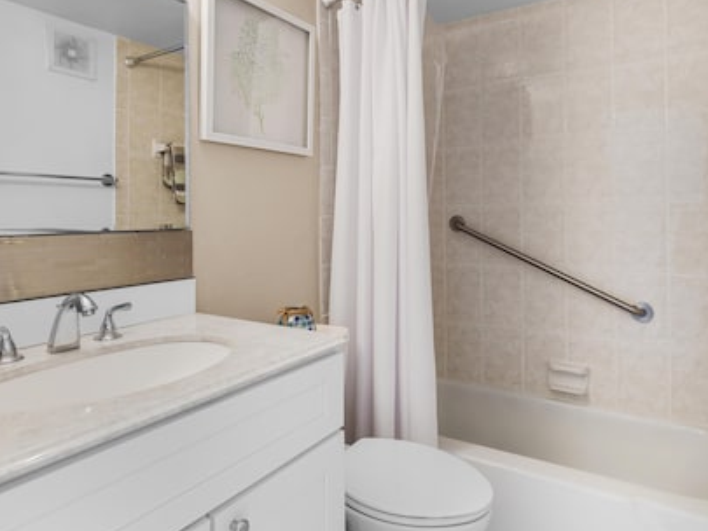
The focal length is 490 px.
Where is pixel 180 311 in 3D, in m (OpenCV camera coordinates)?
(-0.51, 0.13, 1.49)

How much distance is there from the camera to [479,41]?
2.40m

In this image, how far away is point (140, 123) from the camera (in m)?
1.37

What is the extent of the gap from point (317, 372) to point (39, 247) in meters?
0.72

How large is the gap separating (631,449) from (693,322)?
0.60 meters

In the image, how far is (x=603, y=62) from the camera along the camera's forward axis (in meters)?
2.09

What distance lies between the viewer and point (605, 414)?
2.15 metres

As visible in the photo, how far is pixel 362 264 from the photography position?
181 centimetres

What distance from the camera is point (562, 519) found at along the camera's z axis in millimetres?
1598

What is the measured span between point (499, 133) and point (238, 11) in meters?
1.36

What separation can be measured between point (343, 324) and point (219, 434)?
40.8 inches

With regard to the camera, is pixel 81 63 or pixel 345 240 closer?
pixel 81 63

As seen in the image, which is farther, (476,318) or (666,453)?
(476,318)

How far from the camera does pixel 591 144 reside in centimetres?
213

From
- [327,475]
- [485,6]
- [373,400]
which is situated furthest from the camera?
[485,6]

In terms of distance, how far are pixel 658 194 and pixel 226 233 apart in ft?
5.78

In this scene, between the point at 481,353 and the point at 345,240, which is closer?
the point at 345,240

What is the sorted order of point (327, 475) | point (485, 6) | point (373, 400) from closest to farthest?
point (327, 475) → point (373, 400) → point (485, 6)

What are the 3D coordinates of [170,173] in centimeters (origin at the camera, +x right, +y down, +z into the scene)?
(-53, -27, 144)

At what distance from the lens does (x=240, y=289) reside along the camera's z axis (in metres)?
1.69

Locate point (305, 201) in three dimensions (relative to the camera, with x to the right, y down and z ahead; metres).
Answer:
(-0.19, -0.26, 1.93)

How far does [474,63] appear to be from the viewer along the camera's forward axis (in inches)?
95.5

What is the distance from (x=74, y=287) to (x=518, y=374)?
1943mm
